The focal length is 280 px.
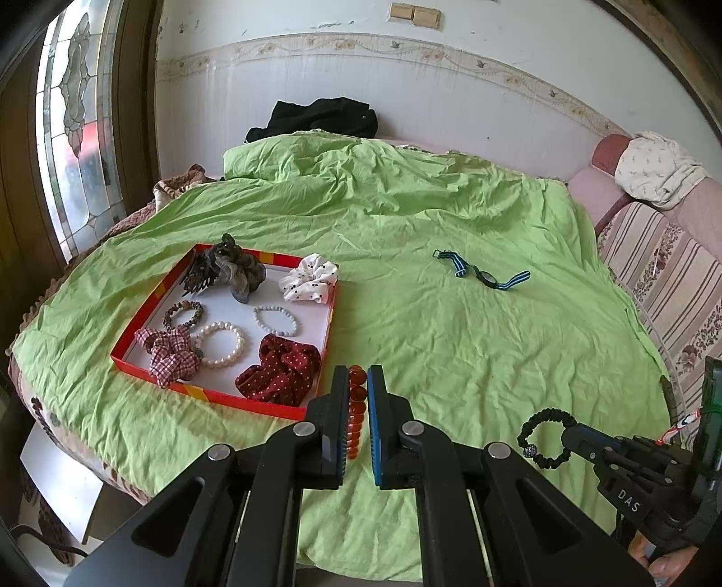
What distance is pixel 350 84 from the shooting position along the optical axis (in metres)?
0.739

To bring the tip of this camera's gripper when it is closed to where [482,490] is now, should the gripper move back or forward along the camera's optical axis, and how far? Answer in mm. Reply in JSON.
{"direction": "back", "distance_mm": 73}

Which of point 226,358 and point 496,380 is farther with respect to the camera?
point 496,380

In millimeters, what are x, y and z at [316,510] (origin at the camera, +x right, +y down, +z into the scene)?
(-38, 187, 194)

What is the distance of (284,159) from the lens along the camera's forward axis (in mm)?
667

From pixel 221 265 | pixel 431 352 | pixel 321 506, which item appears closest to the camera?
pixel 321 506

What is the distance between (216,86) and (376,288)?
1063mm

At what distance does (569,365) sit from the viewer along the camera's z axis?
0.358 meters

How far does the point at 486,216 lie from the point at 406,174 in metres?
0.234

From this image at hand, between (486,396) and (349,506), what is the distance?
0.212 meters

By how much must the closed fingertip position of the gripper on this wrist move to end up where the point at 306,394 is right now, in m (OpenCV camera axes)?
(-0.054, 0.062, 0.144)

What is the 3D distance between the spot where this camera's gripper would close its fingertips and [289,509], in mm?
85

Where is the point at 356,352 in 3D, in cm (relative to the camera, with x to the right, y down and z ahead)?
(-0.3, 6.5, 34.8)

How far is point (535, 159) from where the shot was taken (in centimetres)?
79.9

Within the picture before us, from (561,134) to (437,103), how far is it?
512mm

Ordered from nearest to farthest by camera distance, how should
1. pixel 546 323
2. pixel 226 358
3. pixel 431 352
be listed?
pixel 226 358
pixel 431 352
pixel 546 323

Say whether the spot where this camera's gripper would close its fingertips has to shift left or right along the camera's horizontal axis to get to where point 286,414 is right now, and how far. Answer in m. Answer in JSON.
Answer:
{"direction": "left", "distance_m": 0.072}

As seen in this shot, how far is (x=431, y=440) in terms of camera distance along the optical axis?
71mm

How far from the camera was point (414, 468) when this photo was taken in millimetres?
66

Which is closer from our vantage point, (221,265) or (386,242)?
(221,265)

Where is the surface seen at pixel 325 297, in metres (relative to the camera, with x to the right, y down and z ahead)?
(-0.046, -0.006, 0.382)

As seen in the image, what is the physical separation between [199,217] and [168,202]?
170mm

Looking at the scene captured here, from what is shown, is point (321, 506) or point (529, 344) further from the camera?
point (529, 344)

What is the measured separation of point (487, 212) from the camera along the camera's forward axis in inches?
25.26

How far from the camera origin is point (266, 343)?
0.288m

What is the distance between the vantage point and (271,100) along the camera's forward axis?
0.790 meters

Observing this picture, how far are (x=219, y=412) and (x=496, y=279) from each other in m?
0.542
